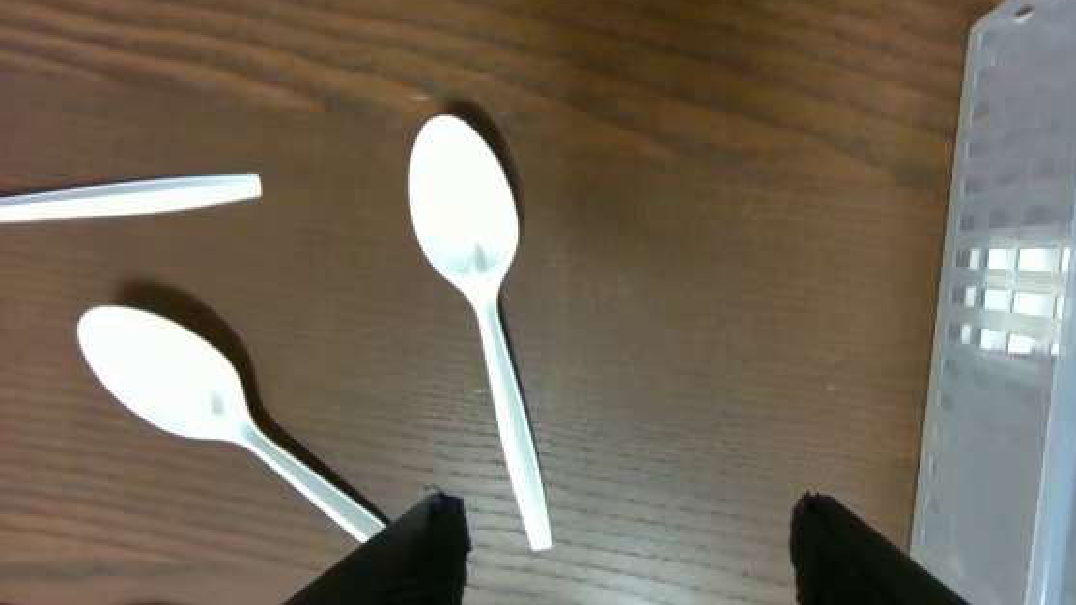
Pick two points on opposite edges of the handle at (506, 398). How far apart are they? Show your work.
Actual size ≈ 10.2 cm
Opposite edges: (482, 300), (543, 547)
Size in pixels = √((543 - 482)² + (547 - 300)²) = 254 px
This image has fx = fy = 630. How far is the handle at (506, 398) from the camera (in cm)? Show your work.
Distance from the camera = focal length × actual size / size in pixels = 630 × 10.2 / 254 = 25.3 cm
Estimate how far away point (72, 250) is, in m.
0.232
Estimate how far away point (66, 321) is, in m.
0.234
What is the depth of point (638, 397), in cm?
24.7
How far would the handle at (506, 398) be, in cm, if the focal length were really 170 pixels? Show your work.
Distance from the camera = focal length × actual size / size in pixels = 170 × 10.2 / 254 = 6.8 cm
